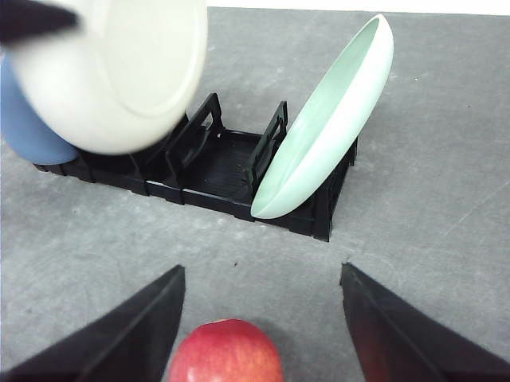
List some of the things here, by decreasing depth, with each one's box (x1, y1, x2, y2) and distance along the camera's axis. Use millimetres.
black dish rack: [34, 93, 357, 241]; 447 mm
blue bowl: [0, 57, 78, 165]; 371 mm
red apple: [169, 319, 284, 382]; 230 mm

